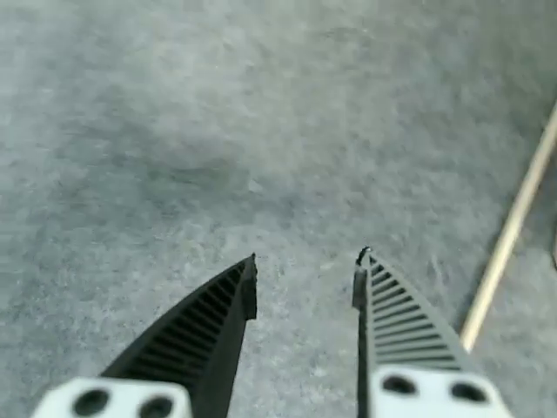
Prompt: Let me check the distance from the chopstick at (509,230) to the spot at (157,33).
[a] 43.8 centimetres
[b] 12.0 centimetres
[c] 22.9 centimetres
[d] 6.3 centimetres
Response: c

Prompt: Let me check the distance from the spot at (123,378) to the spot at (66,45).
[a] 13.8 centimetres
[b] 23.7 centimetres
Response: b

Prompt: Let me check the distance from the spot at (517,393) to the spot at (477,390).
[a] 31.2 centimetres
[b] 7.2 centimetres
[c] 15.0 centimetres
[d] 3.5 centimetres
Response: c

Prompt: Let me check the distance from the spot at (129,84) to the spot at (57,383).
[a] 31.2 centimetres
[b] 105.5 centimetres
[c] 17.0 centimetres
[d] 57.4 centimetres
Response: c

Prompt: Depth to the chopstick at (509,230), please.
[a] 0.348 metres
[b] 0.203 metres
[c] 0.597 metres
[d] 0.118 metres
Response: b

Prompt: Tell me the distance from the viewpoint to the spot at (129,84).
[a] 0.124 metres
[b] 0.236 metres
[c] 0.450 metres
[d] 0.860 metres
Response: b

